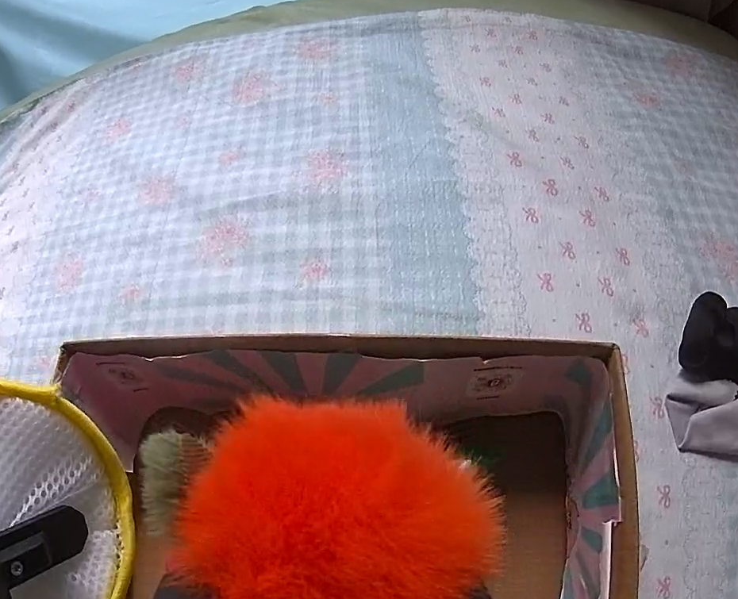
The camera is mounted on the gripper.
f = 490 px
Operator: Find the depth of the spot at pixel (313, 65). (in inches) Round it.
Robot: About 20 inches
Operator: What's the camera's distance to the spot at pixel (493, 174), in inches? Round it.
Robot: About 16 inches
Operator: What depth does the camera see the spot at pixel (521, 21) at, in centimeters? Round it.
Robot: About 50 centimeters
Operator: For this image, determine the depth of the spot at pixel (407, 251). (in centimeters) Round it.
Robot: About 38 centimeters
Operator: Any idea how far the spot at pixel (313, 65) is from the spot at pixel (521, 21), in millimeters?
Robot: About 255 millimeters
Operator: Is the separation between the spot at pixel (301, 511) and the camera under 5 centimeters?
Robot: No
